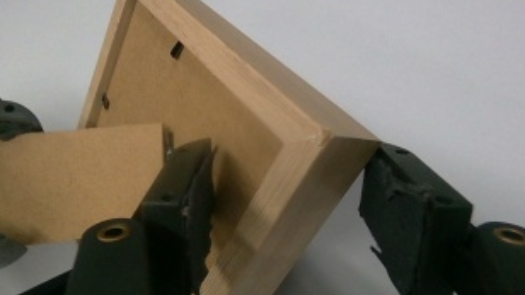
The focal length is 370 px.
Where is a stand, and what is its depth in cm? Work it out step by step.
Position in the image: (51, 179)
Edge pixels: (47, 133), (57, 240)
Apparent size = sqrt((57 - 47)^2 + (240 - 133)^2) = 107 px
Actual size ≈ 3.8 cm
Depth = focal length * actual size / apparent size = 370 * 3.8 / 107 = 13.1 cm
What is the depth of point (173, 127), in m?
0.127
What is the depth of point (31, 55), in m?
0.321
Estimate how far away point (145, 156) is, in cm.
12.5
